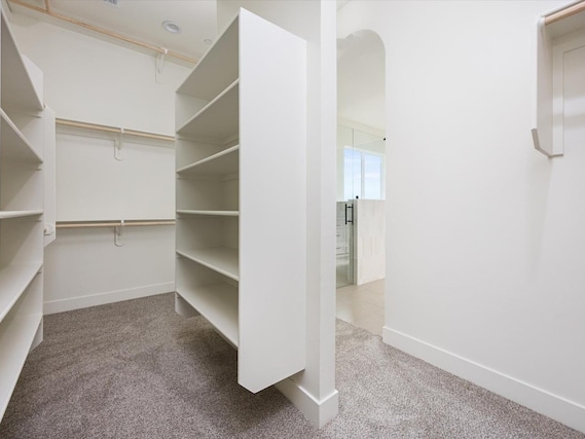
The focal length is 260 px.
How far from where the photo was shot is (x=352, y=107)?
13.6 ft

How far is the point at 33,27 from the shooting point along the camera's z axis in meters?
2.53

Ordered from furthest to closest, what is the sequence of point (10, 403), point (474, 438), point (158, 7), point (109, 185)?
point (109, 185)
point (158, 7)
point (10, 403)
point (474, 438)

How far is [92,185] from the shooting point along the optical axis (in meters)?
2.81

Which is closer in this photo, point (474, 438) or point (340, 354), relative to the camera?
point (474, 438)

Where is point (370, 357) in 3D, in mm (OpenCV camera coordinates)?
(554, 964, 1795)

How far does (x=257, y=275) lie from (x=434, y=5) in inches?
80.7

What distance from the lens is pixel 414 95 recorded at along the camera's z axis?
182cm

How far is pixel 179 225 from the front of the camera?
6.79ft

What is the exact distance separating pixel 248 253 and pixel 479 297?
1.39 m

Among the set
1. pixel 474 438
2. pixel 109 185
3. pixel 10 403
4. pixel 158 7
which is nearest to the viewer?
pixel 474 438

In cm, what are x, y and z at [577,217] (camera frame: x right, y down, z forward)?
(132, -1, 114)

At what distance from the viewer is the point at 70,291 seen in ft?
9.00

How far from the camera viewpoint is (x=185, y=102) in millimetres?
2049

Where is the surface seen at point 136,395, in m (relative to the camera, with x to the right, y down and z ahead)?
(-0.86, 0.98, 1.48)

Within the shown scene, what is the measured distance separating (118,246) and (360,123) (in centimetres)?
414

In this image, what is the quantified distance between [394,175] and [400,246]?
54cm

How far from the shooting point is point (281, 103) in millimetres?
1201

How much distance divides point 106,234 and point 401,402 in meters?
3.15

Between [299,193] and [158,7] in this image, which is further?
[158,7]

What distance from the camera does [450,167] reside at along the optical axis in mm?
1624

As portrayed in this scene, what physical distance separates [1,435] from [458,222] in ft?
8.44
